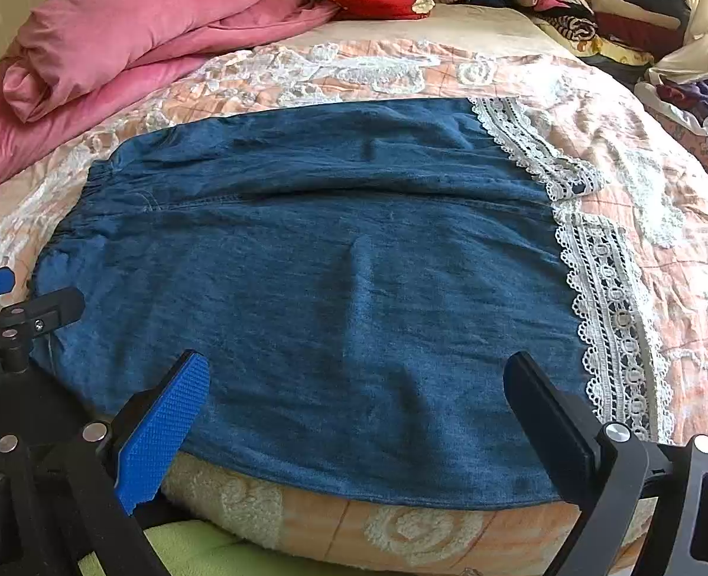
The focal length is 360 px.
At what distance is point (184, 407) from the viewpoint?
9.3 centimetres

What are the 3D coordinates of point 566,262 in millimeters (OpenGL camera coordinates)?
(147, 15, -220)

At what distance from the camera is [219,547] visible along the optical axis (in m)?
0.195

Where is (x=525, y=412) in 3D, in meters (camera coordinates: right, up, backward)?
(0.049, -0.037, -0.093)

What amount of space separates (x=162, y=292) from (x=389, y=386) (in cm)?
16.9

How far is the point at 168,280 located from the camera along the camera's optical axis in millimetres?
238

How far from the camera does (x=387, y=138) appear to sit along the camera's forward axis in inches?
13.11

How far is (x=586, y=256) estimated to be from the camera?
0.716ft

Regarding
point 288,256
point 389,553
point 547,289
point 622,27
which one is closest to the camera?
point 389,553

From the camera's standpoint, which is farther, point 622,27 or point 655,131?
point 622,27

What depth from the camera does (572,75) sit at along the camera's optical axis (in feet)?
1.663

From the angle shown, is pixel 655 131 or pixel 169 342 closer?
pixel 169 342

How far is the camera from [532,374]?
9.2 cm

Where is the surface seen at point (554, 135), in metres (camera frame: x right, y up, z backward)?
(0.232, 0.171, -0.346)

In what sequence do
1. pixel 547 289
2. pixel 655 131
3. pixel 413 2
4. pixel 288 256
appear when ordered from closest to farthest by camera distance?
pixel 547 289, pixel 288 256, pixel 655 131, pixel 413 2

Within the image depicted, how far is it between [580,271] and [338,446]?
7.47 inches

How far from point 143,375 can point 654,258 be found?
1.291 ft

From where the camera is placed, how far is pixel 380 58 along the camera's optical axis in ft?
1.800

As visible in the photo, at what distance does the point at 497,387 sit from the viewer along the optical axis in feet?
0.591

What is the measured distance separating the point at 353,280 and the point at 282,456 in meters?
0.113

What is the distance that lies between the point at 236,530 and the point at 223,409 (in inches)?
3.91

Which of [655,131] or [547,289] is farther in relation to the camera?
[655,131]

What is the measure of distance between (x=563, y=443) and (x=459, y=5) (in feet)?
5.631
